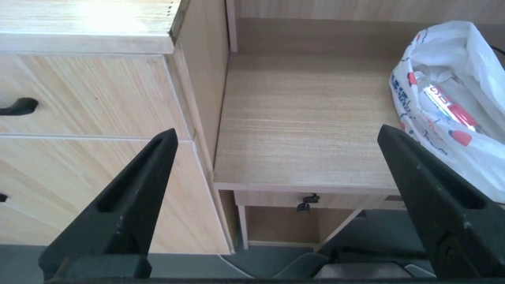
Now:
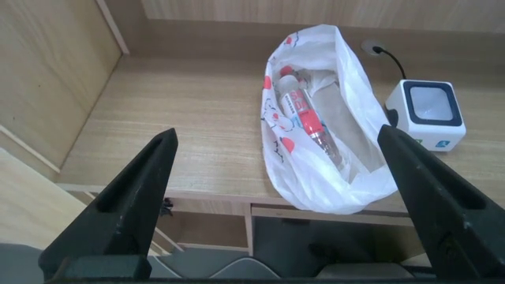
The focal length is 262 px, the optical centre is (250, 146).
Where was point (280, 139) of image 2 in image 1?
[449, 132]
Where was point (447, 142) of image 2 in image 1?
out of view
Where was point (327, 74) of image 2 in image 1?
[442, 70]
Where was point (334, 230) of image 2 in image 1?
[393, 225]
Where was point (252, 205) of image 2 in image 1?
[387, 198]
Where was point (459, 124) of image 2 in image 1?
out of view
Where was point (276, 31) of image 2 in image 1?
[373, 28]
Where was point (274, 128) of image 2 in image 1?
[439, 122]
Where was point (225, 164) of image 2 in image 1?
[375, 159]
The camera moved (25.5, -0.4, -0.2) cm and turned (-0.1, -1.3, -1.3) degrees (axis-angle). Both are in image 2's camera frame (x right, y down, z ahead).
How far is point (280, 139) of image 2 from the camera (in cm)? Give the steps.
Match in image 1: (449, 132)
Lens distortion: small
With the camera's turn undone = (449, 132) rotated by (0.1, 1.3, 1.3) degrees = (459, 136)
Disparity in x = 459 - 280 = 179 px
Pixels from centre = 459 - 250 = 209 px
Depth = (focal length * move right - pixels from centre * move ahead) / disparity = (262 * 25.5 - 209 * (-0.2)) / 179 = (6681 - (-41.8)) / 179 = 6722.8 / 179 = 37.6 cm
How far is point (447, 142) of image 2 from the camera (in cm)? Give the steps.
Match in image 1: out of view, so can't triangulate
Estimated depth ≈ 42.2 cm
